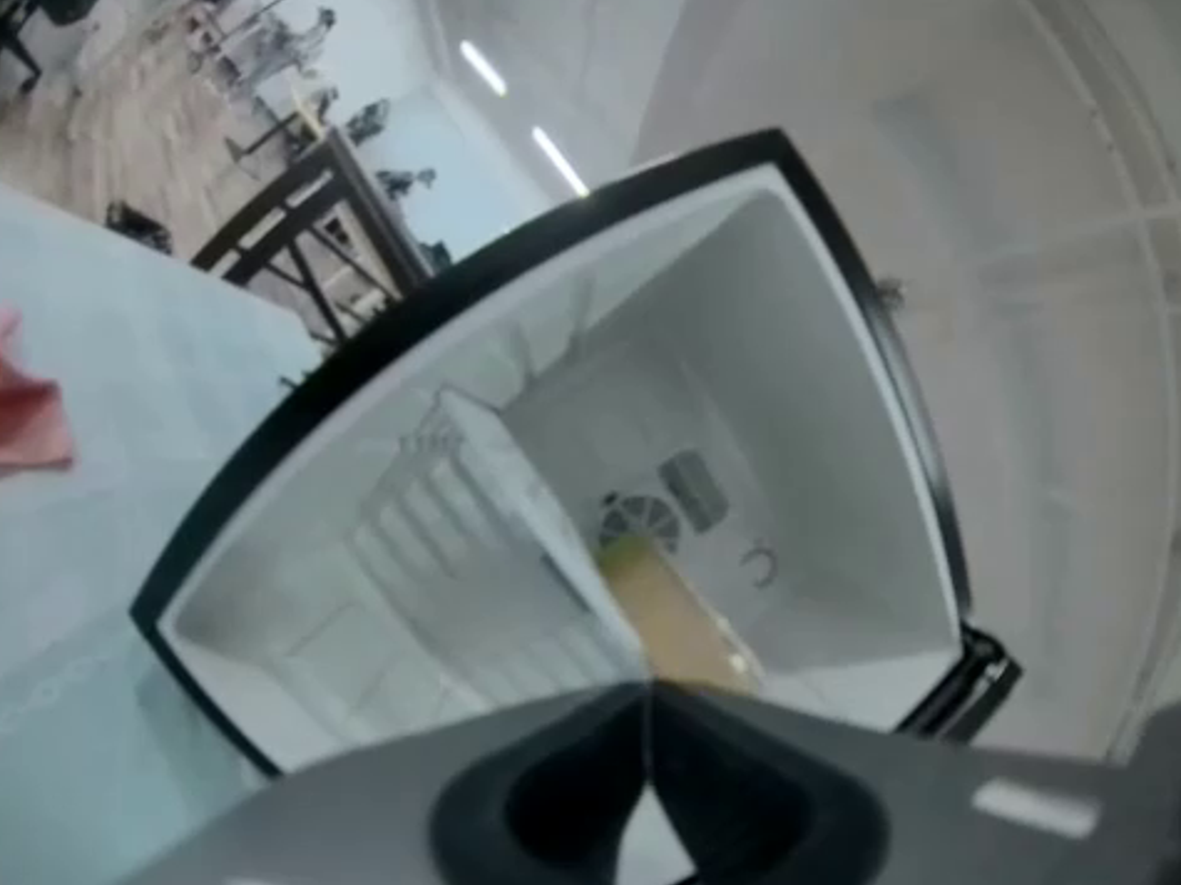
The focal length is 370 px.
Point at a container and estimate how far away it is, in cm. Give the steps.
Position in the image: (677, 622)
Edges: (639, 637), (703, 605)
Size in the image = √((703 - 639)² + (637 - 605)²) = 72 px
True size ≈ 4.3 cm
Depth = focal length × true size / size in the image = 370 × 4.3 / 72 = 22.1 cm
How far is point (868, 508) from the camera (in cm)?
24.5
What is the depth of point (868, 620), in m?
0.311
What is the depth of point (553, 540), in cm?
18.7
